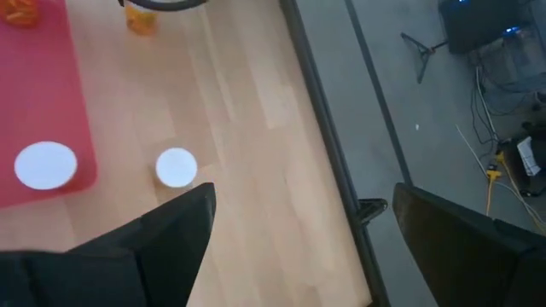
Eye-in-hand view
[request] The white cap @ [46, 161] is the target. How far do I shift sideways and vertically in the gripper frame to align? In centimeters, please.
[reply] 22.3 centimetres to the left / 4.2 centimetres down.
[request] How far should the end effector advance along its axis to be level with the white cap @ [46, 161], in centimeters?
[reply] 14.1 centimetres.
